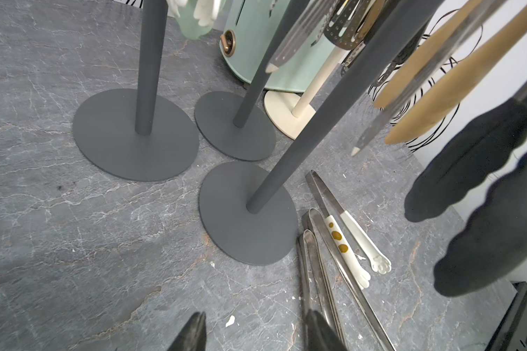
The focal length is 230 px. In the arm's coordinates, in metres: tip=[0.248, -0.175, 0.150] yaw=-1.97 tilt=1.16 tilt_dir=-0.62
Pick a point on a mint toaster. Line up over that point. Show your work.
Mint toaster: at (249, 47)
Spot straight below the gripper: (179, 346)
Error right in the image ≈ 0.027 m
Error up in the image ≈ 0.389 m
Image right, in the arm's axes = (cos(yaw), sin(yaw)) = (cos(-1.97), sin(-1.97)) = (-0.389, -0.921)
Image up, in the arm's axes = (-sin(yaw), cos(yaw)) = (0.921, -0.389)
Move = error right × image right + error up × image up = 0.027 × (-0.389, -0.921) + 0.389 × (0.921, -0.389) = (0.348, -0.176) m
Target = tip + move = (0.248, -0.175) + (0.348, -0.176) = (0.596, -0.351) m
Distance to move = √(0.348² + (-0.176)²) = 0.390 m
Already lined up (within 0.02 m)? 0.390 ≥ 0.02, so no
